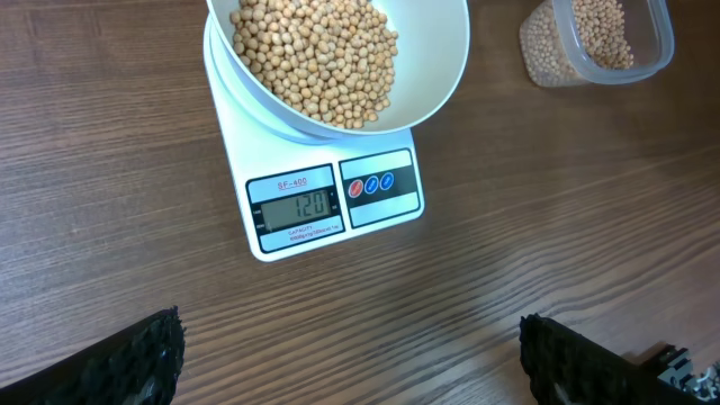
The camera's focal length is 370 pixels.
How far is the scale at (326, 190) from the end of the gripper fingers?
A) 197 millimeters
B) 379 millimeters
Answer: A)
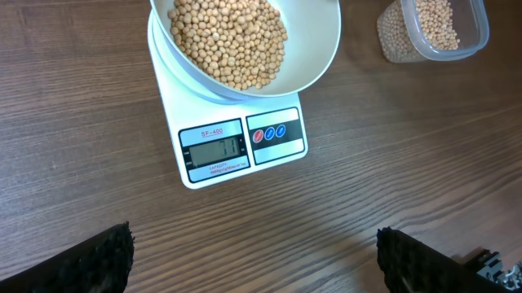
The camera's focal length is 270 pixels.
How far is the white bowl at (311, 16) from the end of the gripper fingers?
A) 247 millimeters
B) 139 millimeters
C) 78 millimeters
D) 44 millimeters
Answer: A)
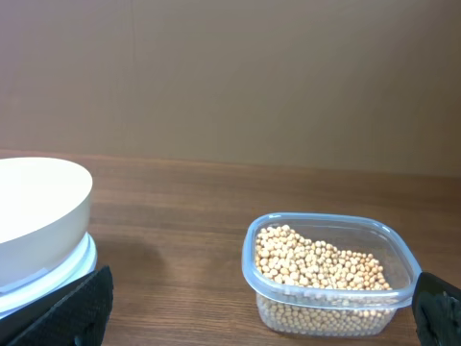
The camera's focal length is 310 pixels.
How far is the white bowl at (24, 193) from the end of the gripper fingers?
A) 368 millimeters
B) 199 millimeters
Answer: A)
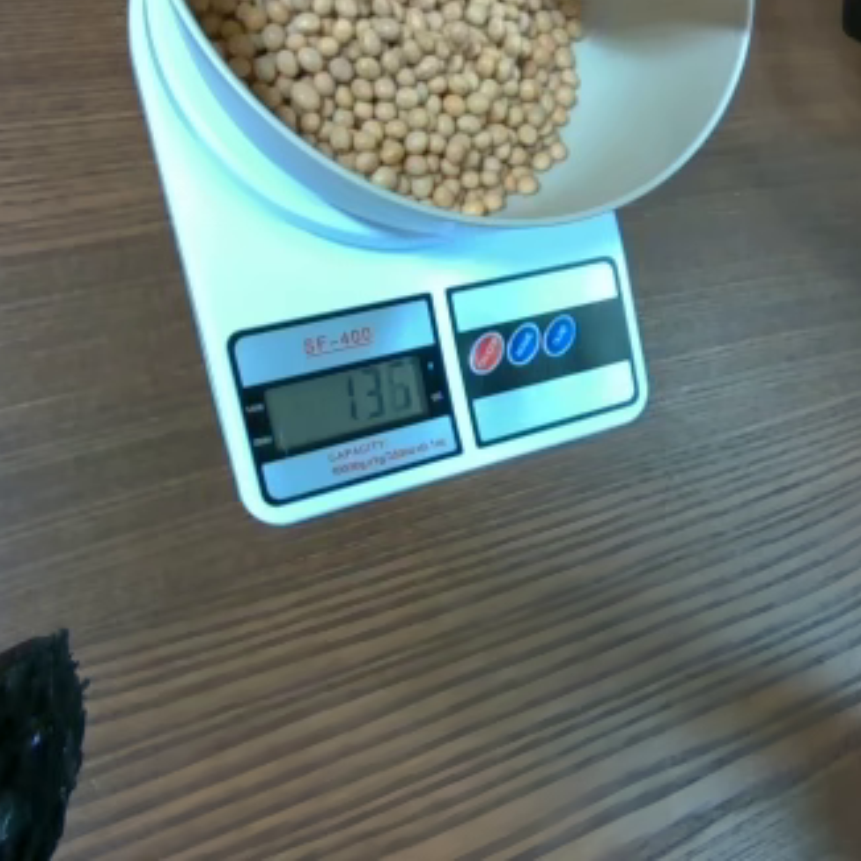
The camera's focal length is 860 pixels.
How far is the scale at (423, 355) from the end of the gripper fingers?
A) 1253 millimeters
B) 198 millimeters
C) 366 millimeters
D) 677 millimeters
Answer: B)
